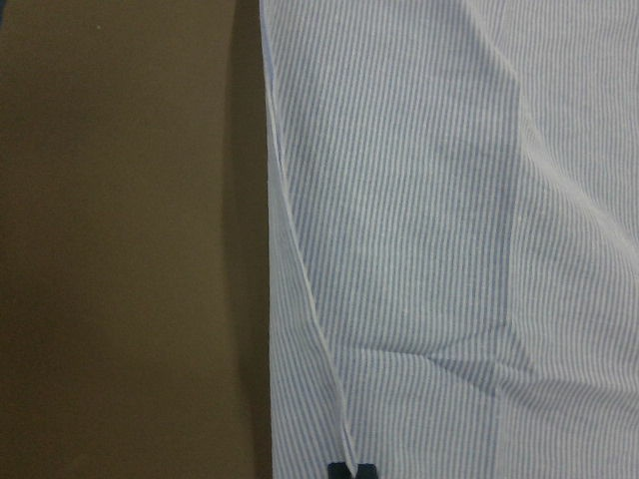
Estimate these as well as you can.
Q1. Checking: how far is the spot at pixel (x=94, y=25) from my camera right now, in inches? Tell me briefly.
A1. 7.5 inches.

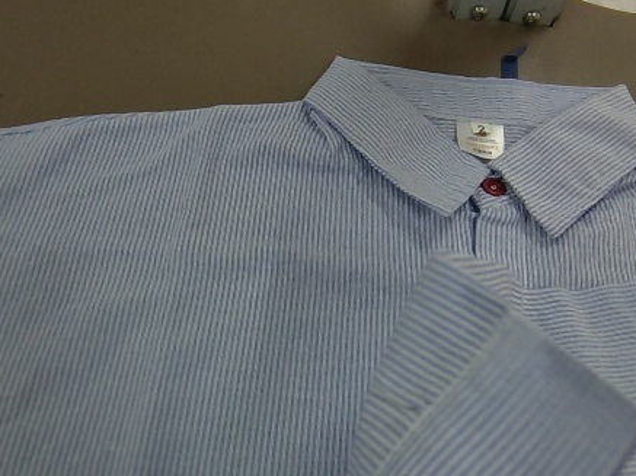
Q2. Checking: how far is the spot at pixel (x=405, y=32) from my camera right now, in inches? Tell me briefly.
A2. 16.1 inches.

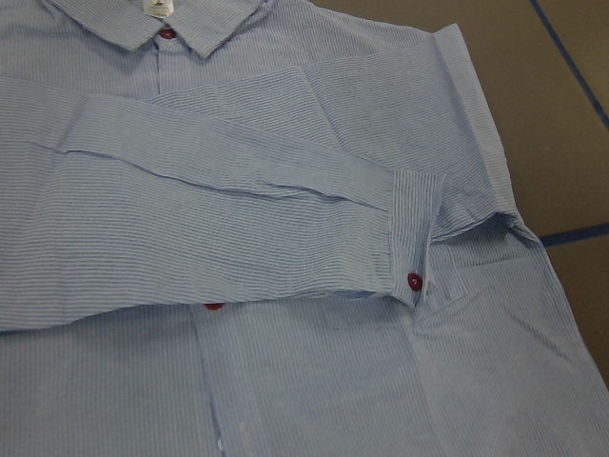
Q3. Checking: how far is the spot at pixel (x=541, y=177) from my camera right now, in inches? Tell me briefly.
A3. 15.7 inches.

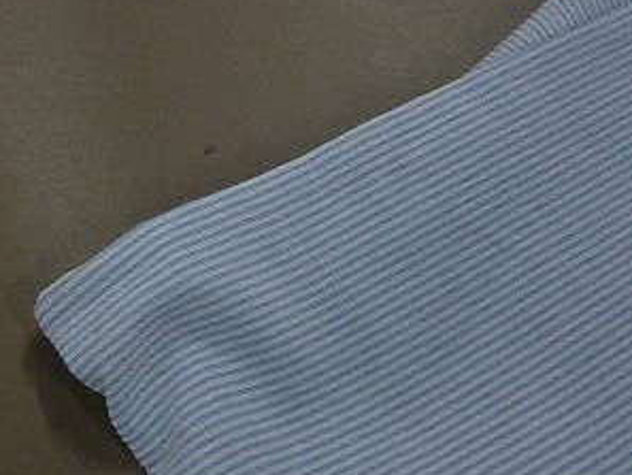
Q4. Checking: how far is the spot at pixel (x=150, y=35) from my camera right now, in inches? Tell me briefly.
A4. 11.7 inches.

